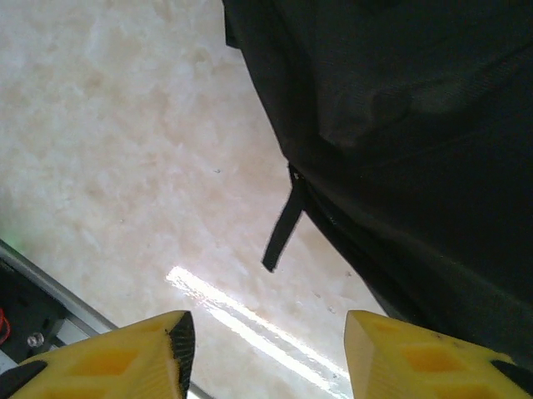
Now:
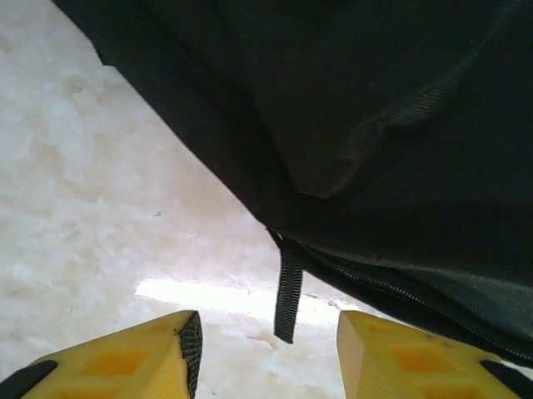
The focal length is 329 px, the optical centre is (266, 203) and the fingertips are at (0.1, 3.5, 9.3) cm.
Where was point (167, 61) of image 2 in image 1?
[266, 26]
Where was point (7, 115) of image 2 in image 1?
[147, 63]
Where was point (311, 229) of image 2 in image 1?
[321, 171]
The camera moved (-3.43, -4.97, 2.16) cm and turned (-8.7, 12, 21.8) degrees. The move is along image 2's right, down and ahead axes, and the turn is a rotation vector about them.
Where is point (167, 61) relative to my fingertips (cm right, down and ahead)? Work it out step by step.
Match in image 1: (266, 26)
Lens distortion: small
Without the rotation = (266, 26) rotated by (8.7, -12, -21.8) degrees = (107, -25)
Disparity in y = -25 − 61 = -86 px
Pixels from centre = -25 − 203 = -228 px
Depth = (focal length × move down − pixels from centre × move ahead) / disparity = (329 × (-4.97) − (-228) × 2.16) / (-86) = (-1635.13 − (-492.48)) / (-86) = -1142.65 / (-86) = 13.3 cm
Right of the camera = (x − centre x) × depth / focal length = (167 − 266) × 13.3 / 329 = -4.0 cm
Down from the camera = (y − centre y) × depth / focal length = (61 − 203) × 13.3 / 329 = -5.7 cm
From the fingertips = (right, down, depth) − fingertips = (-4.0, -5.7, 13.3) − (0.1, 3.5, 9.3) = (-4.1, -9.2, 4.0) cm
Would the fingertips close on that exact spot? no
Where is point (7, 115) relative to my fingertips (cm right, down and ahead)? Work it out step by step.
Match in image 1: (147, 63)
Lens distortion: small
Without the rotation = (147, 63) rotated by (8.7, -12, -21.8) degrees = (-16, 60)
Disparity in y = 60 − 115 = -55 px
Pixels from centre = 60 − 203 = -143 px
Depth = (focal length × move down − pixels from centre × move ahead) / disparity = (329 × (-4.97) − (-143) × 2.16) / (-55) = (-1635.13 − (-308.88)) / (-55) = -1326.25 / (-55) = 24.1 cm
Right of the camera ≈ -19.3 cm
Down from the camera ≈ -6.6 cm
From the fingertips = (right, down, depth) − fingertips = (-19.3, -6.6, 24.1) − (0.1, 3.5, 9.3) = (-19.4, -10.1, 14.8) cm
Would the fingertips close on that exact spot? no
